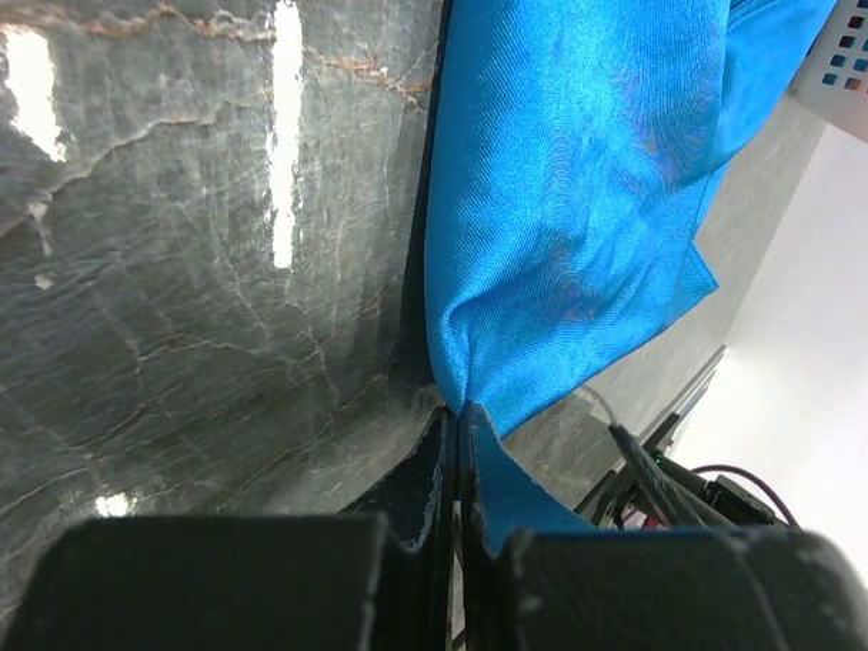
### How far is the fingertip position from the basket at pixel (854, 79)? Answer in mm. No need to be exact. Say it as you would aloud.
three hundred sixty-four millimetres

